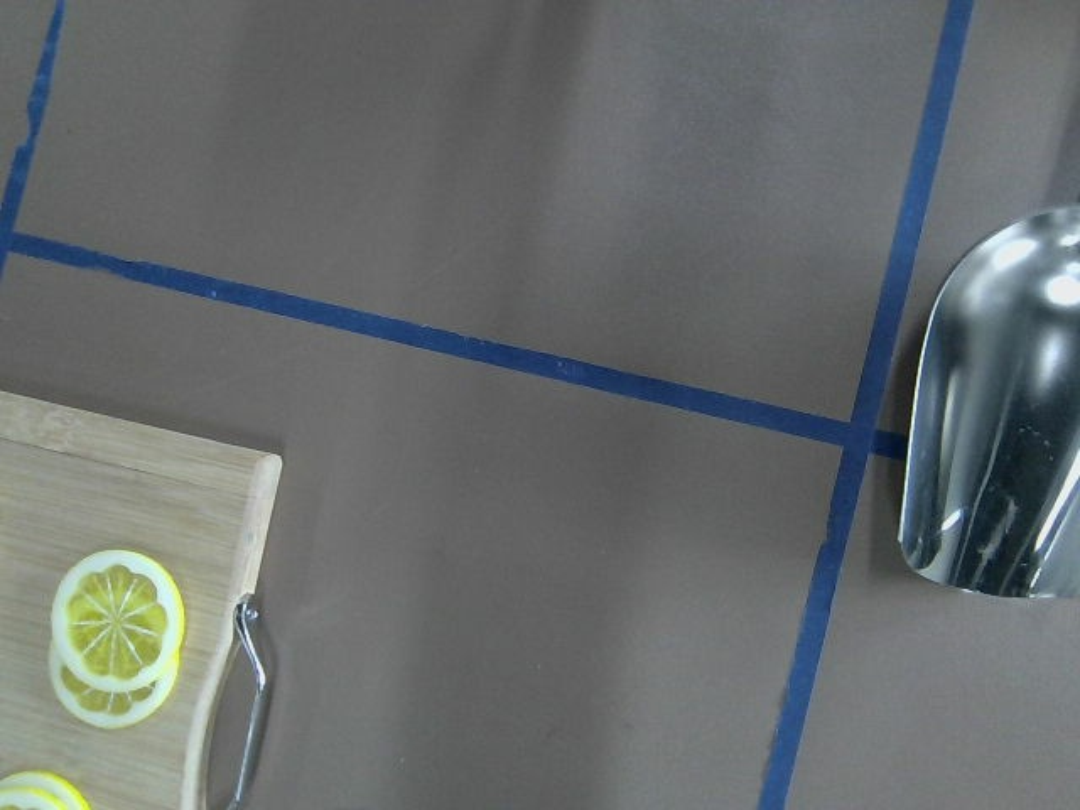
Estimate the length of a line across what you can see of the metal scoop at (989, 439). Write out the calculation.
True size ~ 13.2 cm
Opposite edges: (989, 237), (989, 593)
Size in pixels = 593 - 237 = 356 px
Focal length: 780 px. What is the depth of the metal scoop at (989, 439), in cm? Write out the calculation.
Distance from the camera = focal length * true size / size in pixels = 780 * 13.2 / 356 = 28.9 cm
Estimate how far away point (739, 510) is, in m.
0.32
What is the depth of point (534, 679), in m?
0.33
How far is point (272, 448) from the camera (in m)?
0.35
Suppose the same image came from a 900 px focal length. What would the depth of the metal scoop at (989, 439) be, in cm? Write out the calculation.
Distance from the camera = focal length * true size / size in pixels = 900 * 13.2 / 356 = 33.4 cm
